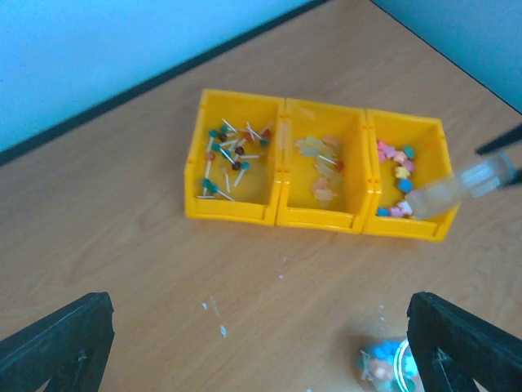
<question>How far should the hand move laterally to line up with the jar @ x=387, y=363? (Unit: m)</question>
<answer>0.138 m right.</answer>
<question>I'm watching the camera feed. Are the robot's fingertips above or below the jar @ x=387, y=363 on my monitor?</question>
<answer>Above.</answer>
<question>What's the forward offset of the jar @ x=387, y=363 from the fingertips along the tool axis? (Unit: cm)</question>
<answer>16.5 cm.</answer>
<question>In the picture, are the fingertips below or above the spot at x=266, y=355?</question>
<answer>Above.</answer>
